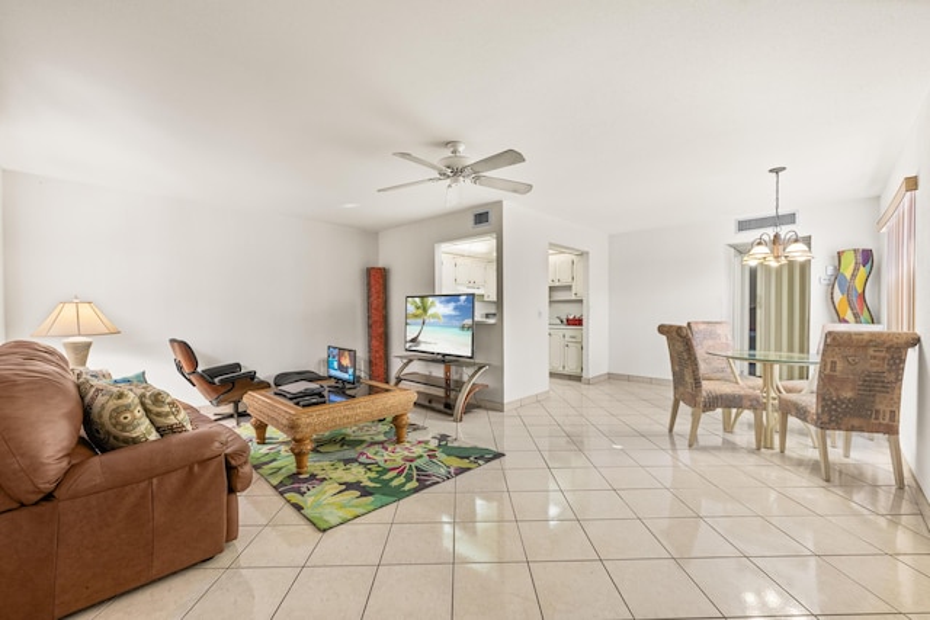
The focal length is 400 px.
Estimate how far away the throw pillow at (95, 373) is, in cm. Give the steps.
Edge pixels: (72, 372), (112, 375)
True span ≈ 27.9 cm
Span in the image = √((112 - 72)² + (375 - 372)²) = 40 px
Depth = focal length × true span / span in the image = 400 × 27.9 / 40 = 279.0 cm
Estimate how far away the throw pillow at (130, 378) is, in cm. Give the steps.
Edge pixels: (112, 380), (147, 376)
True span ≈ 27.8 cm
Span in the image = √((147 - 112)² + (380 - 376)²) = 35 px
Depth = focal length × true span / span in the image = 400 × 27.8 / 35 = 317.7 cm
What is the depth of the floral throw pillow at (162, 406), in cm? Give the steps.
Edge pixels: (124, 386), (191, 429)
True span ≈ 37.4 cm
Span in the image = √((191 - 124)² + (429 - 386)²) = 80 px
Depth = focal length × true span / span in the image = 400 × 37.4 / 80 = 187.0 cm
